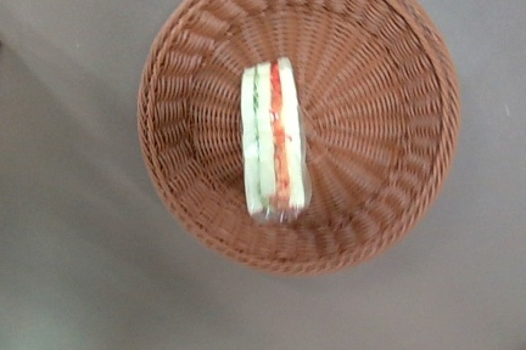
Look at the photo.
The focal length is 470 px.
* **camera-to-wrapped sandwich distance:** 0.388 meters
